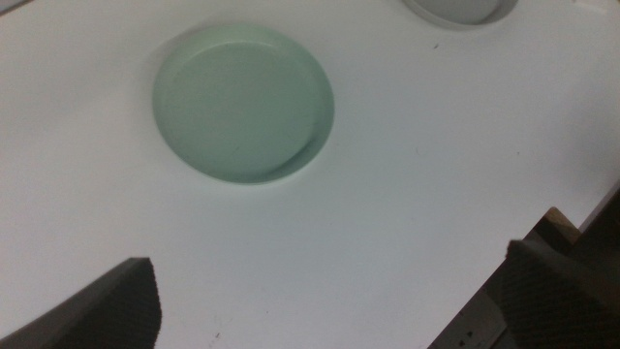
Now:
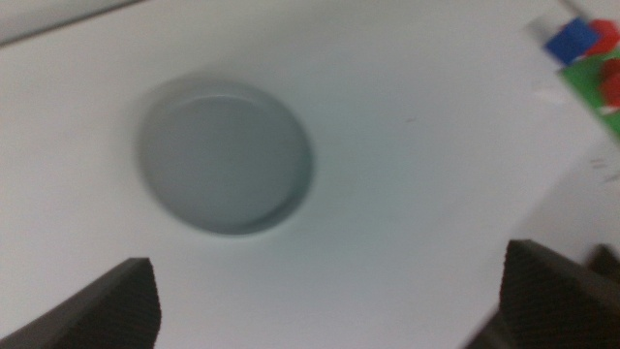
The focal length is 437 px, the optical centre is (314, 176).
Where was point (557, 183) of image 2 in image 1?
[591, 103]
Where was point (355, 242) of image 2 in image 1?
[379, 181]
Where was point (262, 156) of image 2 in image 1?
[277, 101]
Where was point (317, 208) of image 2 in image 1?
[338, 149]
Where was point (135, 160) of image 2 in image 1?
[150, 115]
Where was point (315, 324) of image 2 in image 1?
[345, 263]
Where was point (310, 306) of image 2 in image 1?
[338, 246]
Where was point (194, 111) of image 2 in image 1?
[203, 59]
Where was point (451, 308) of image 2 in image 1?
[483, 239]
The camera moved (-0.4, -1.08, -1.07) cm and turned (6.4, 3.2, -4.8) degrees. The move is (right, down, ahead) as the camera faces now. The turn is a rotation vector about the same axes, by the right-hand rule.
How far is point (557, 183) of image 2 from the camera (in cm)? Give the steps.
Same point in image 1: (591, 103)
Lens distortion: small
With the camera's turn undone = (591, 103) rotated by (-6.4, -3.2, 4.8) degrees = (558, 175)
Parallax in y = 175 − 183 = -8 px, too small to triangulate
Depth ≈ 59.2 cm
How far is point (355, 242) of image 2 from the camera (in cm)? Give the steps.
Same point in image 1: (379, 181)
Lens distortion: small
With the camera's turn undone = (379, 181) rotated by (-6.4, -3.2, 4.8) degrees = (352, 234)
Parallax in y = 234 − 242 = -8 px, too small to triangulate
Depth ≈ 48.3 cm
